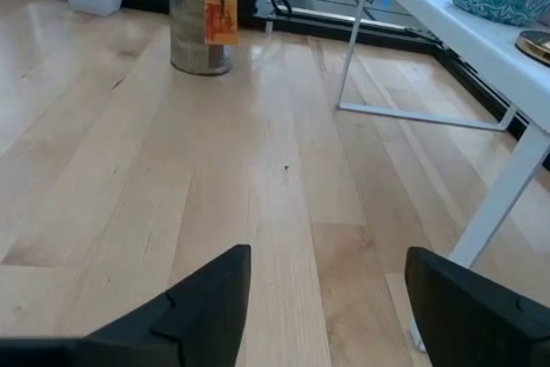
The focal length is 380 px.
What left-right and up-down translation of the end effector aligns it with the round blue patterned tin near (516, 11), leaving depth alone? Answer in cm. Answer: 11.3cm to the right and 8.0cm up
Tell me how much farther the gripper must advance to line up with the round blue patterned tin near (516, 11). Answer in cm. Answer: 14.2cm
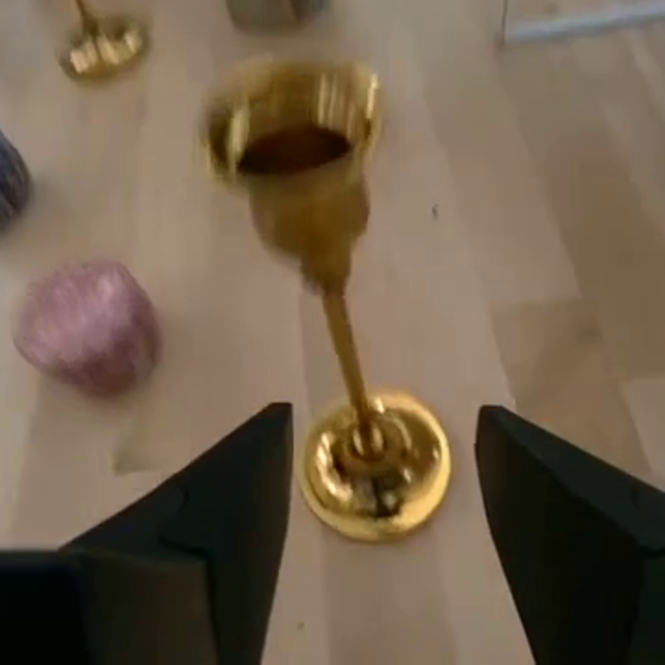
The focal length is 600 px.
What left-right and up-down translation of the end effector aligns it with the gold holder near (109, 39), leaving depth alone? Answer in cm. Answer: 17.9cm to the left and 10.2cm up
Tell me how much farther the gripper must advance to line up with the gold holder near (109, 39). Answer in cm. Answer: 39.0cm
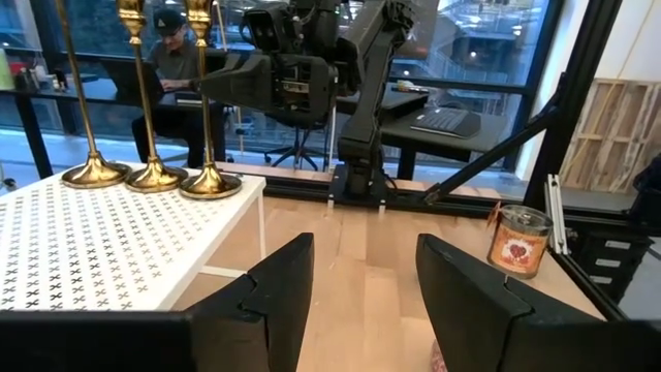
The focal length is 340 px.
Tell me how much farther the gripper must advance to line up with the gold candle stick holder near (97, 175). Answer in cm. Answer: 25.1cm
